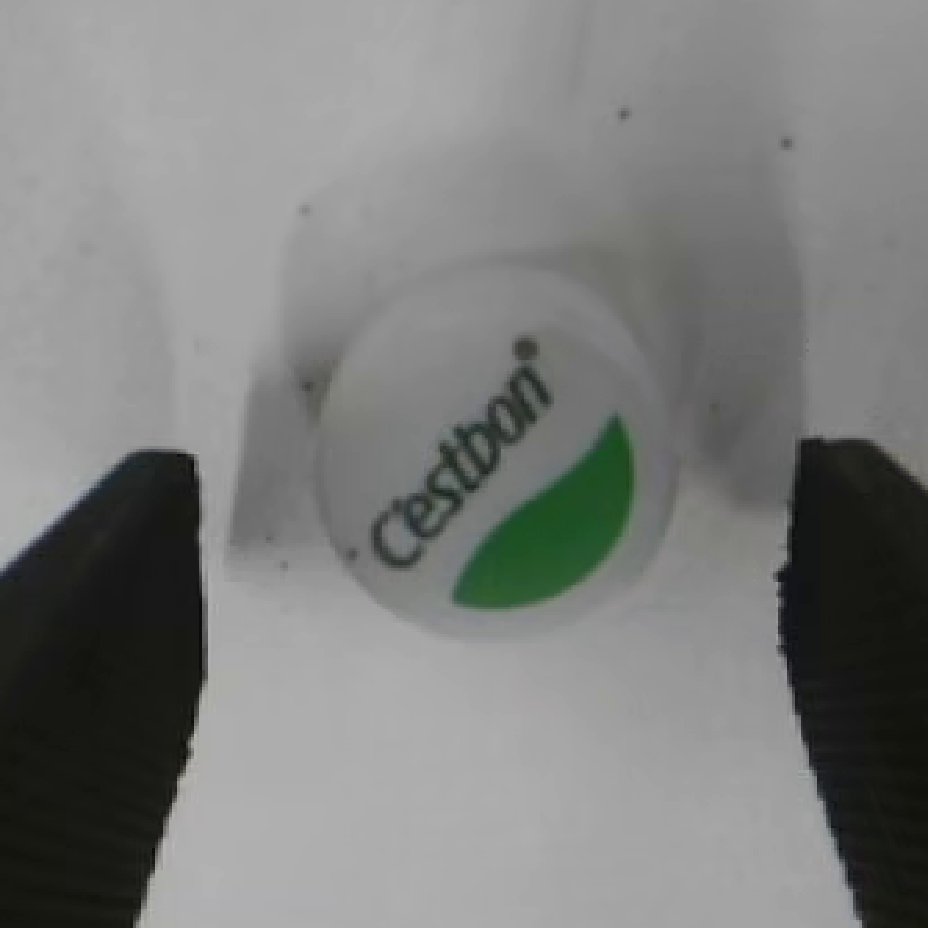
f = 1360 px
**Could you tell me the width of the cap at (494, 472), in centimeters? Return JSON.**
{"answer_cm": 2.9}

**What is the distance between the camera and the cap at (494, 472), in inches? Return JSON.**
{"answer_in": 4.2}

